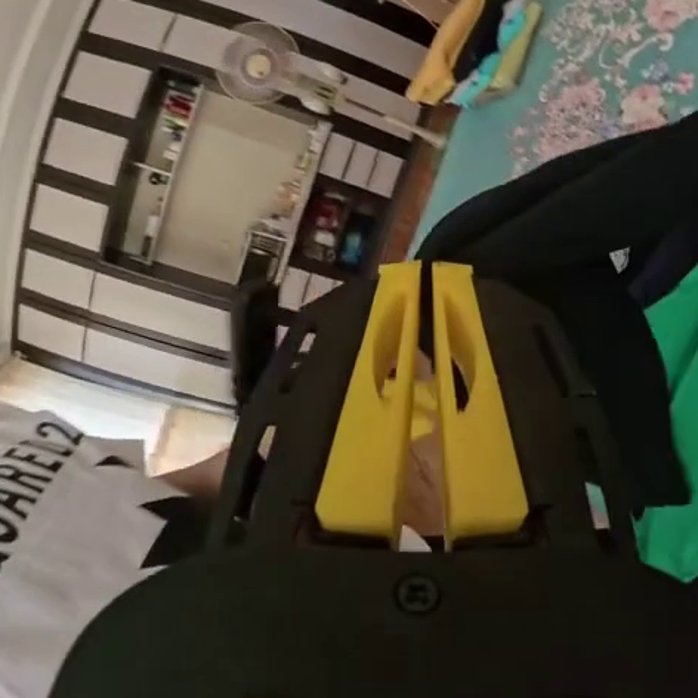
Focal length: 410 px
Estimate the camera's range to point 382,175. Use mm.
Approximately 3233 mm
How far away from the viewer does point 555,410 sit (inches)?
Approximately 2.9 in
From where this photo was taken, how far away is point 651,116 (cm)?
Approximately 48.7 cm
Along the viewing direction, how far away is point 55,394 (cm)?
Approximately 338.6 cm
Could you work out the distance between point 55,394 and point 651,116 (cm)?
Approximately 440.3 cm
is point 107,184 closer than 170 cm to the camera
Nope
